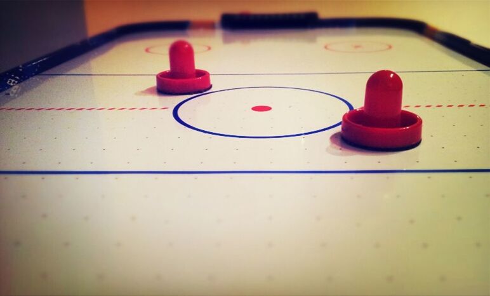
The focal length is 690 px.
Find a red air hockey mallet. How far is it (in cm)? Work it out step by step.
Pixel: (383, 117)
Opposite edges: (381, 149), (384, 70)
Apparent size = √((384 − 381)² + (149 − 70)²) = 79 px
Actual size ≈ 8.4 cm
Distance = focal length × actual size ÷ apparent size = 690 × 8.4 ÷ 79 = 73.4 cm
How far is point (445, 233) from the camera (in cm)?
59.3
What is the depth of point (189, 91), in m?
0.939
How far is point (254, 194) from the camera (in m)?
0.645
